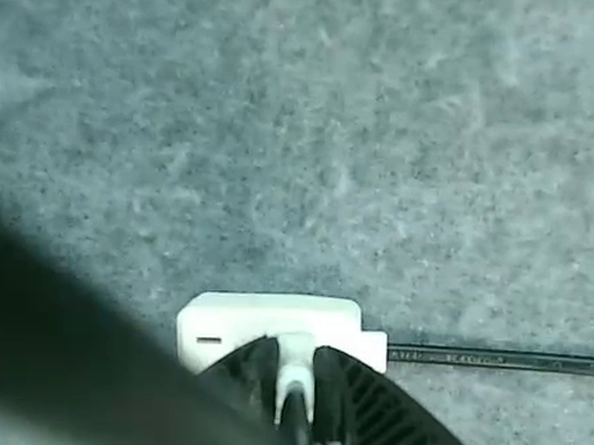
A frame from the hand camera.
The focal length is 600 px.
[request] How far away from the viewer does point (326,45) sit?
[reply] approx. 15.3 centimetres
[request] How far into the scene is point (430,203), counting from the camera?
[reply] approx. 15.6 centimetres
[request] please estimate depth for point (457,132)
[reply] approx. 15.2 centimetres
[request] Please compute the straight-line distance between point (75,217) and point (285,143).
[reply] approx. 6.4 centimetres
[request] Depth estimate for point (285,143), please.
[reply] approx. 15.9 centimetres
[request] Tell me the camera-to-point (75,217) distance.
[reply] approx. 17.3 centimetres
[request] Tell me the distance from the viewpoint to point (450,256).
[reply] approx. 15.8 centimetres
